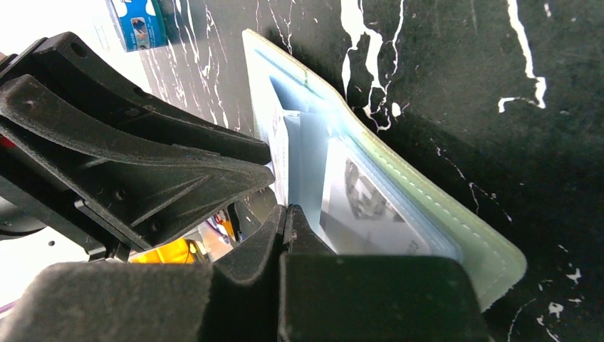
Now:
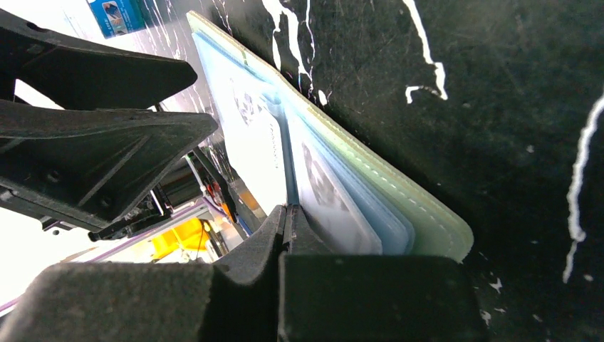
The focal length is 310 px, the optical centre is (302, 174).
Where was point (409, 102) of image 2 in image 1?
[500, 111]
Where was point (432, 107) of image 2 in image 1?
[527, 115]
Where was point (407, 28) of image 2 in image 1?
[512, 48]
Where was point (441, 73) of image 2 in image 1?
[542, 86]
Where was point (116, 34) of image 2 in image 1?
[138, 48]
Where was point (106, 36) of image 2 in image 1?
[128, 49]
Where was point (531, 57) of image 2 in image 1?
out of view
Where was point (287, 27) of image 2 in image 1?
[367, 46]
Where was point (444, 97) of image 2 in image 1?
[542, 106]
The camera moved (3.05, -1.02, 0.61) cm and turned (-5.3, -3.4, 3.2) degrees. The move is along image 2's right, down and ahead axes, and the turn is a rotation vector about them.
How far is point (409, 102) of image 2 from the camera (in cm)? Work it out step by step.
Match in image 1: (500, 111)
Lens distortion: small
With the camera's turn undone = (500, 111) rotated by (5.3, 3.4, -3.2) degrees = (528, 65)
Disparity in x = 528 - 409 = 119 px
Pixels from centre = 528 - 302 = 226 px
Depth = (focal length * move right - pixels from centre * move ahead) / disparity = (310 * 3.05 - 226 * 0.61) / 119 = (945.5 - 137.86) / 119 = 807.64 / 119 = 6.8 cm
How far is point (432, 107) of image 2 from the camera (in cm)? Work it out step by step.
Match in image 1: (527, 115)
Lens distortion: small
With the camera's turn undone = (527, 115) rotated by (5.3, 3.4, -3.2) degrees = (558, 67)
Disparity in x = 558 - 432 = 126 px
Pixels from centre = 558 - 302 = 256 px
Depth = (focal length * move right - pixels from centre * move ahead) / disparity = (310 * 3.05 - 256 * 0.61) / 126 = (945.5 - 156.16) / 126 = 789.34 / 126 = 6.3 cm
